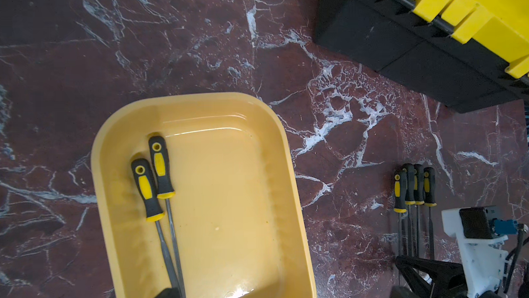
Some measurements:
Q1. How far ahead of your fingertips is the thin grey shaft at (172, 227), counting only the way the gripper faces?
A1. Approx. 124 millimetres.

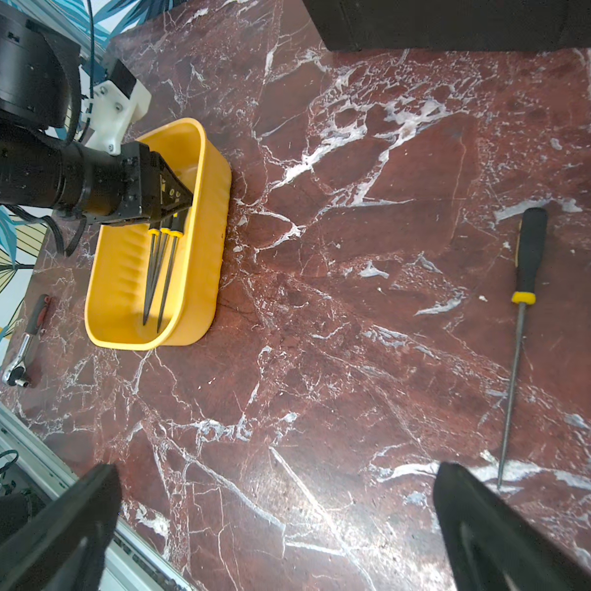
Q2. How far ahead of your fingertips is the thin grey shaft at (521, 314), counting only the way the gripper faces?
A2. Approx. 134 millimetres.

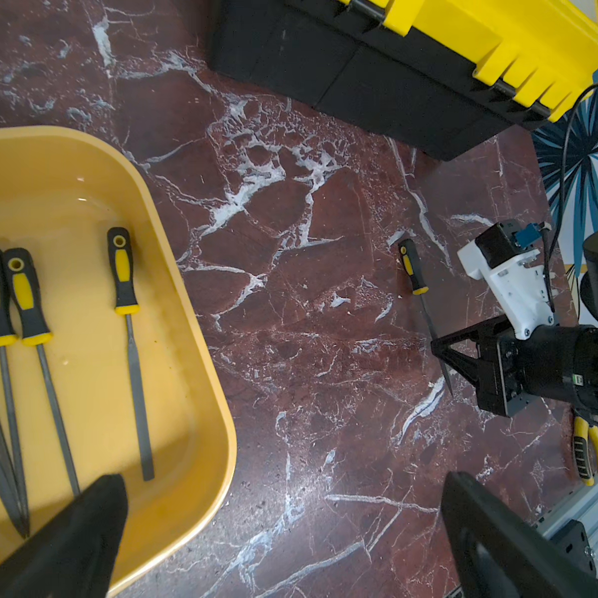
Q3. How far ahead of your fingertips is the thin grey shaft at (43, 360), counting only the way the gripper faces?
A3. Approx. 124 millimetres.

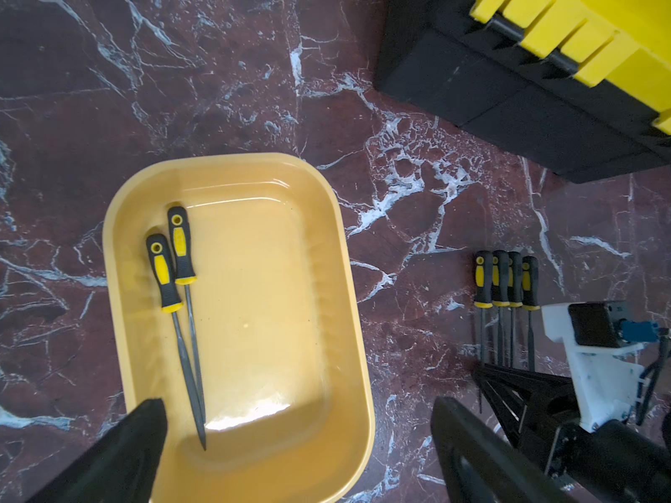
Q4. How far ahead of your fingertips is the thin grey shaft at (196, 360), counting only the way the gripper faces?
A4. Approx. 113 millimetres.

